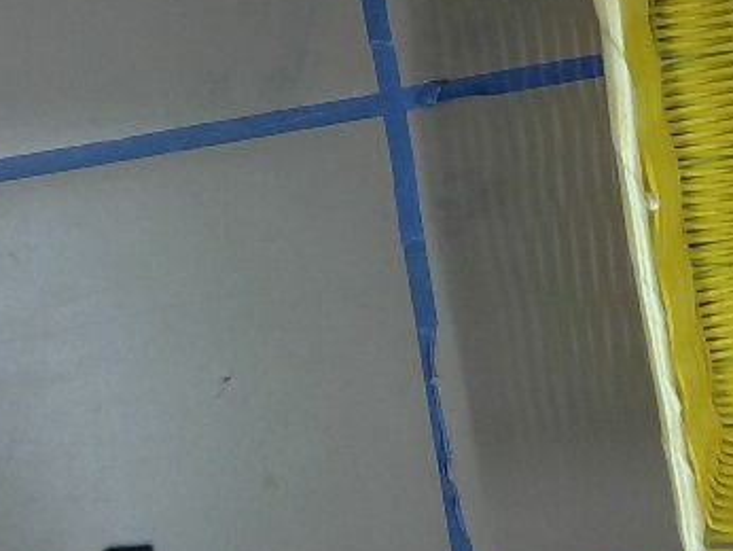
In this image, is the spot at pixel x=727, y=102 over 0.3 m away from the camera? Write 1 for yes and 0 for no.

1

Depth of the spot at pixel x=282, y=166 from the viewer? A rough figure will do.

Roughly 0.42 m.

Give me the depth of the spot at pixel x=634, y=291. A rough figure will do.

Roughly 0.43 m.

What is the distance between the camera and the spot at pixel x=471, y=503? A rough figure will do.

Roughly 0.45 m.

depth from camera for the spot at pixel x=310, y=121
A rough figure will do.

Roughly 0.41 m.

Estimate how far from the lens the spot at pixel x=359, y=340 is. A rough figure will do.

Roughly 0.43 m.

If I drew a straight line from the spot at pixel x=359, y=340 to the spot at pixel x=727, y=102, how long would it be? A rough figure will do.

Roughly 0.19 m.

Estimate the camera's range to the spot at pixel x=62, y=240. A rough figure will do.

Roughly 0.42 m.

